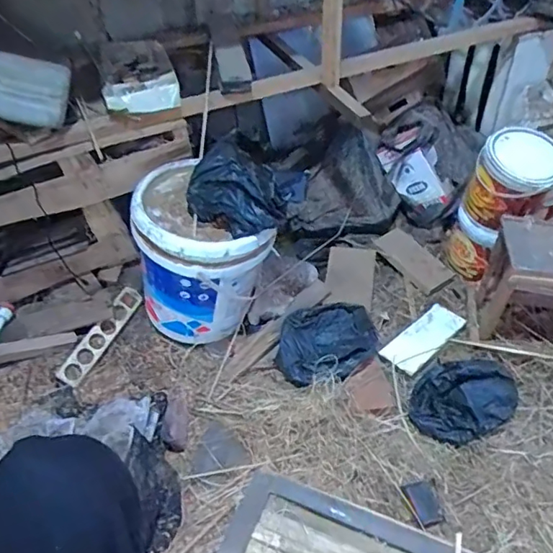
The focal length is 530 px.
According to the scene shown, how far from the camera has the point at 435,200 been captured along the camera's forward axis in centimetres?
153.8

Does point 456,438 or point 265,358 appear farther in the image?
point 265,358

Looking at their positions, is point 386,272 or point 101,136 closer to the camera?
point 101,136

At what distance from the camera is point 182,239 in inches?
39.64

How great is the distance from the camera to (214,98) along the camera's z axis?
1194mm

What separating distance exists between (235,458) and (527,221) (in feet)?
2.665

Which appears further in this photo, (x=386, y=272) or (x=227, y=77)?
(x=386, y=272)

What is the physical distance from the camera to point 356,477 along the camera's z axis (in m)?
1.027

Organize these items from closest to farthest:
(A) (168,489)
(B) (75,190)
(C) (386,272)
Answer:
(A) (168,489)
(B) (75,190)
(C) (386,272)

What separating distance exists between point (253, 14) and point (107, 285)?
1037 mm

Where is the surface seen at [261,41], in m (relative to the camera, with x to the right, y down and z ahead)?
(-0.043, -0.680, 1.533)

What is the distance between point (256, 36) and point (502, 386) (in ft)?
3.707

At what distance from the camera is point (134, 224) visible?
103.6cm

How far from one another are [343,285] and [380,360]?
0.206m

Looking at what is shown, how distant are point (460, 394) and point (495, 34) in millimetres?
1071

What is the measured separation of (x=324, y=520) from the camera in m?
0.650

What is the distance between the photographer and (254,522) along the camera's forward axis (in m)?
0.650

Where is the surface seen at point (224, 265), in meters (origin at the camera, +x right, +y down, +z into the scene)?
(-0.103, -0.022, 1.041)

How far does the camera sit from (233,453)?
3.524 feet

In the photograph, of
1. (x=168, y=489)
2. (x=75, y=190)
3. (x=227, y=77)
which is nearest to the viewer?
(x=168, y=489)

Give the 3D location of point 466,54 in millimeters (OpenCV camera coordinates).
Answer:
(593, -694, 1656)

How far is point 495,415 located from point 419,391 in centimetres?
15.7

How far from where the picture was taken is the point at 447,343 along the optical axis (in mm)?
1261
